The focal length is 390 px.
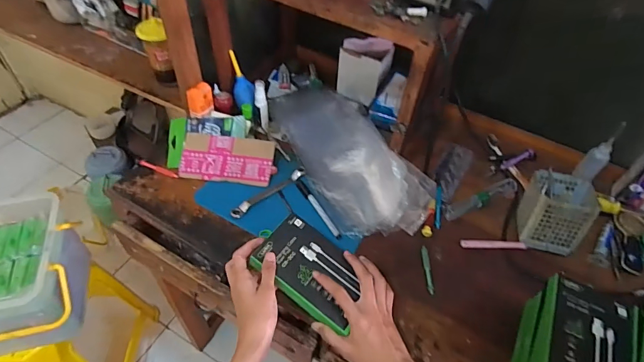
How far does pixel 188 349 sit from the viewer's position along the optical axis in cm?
126.7

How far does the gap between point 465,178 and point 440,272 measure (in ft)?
0.73

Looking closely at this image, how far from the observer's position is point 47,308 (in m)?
0.71

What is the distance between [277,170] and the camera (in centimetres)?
72.2

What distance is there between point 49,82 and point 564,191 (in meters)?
2.20

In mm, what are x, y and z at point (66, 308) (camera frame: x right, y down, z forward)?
(-489, 244, 737)

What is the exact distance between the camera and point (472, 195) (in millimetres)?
709

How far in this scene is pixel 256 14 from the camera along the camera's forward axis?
87.4cm

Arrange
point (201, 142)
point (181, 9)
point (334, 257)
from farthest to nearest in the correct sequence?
point (201, 142) > point (181, 9) > point (334, 257)

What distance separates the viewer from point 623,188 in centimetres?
71.0

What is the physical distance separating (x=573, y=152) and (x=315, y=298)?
593mm

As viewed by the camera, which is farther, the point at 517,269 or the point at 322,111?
the point at 322,111

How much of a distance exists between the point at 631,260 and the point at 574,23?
42.3cm

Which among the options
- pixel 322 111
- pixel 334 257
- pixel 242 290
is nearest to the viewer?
pixel 242 290

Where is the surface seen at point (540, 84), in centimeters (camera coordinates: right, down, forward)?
(43.9, -19.3, 77.6)

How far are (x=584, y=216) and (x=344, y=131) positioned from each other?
0.43 meters

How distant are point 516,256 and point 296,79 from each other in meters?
0.60

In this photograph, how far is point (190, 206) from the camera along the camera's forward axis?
66.2 centimetres

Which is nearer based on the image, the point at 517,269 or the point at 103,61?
the point at 517,269

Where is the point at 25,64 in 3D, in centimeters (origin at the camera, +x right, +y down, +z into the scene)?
(-138.7, -54.5, 180.7)

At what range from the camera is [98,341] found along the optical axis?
4.078 feet

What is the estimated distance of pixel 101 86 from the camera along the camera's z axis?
6.528 feet
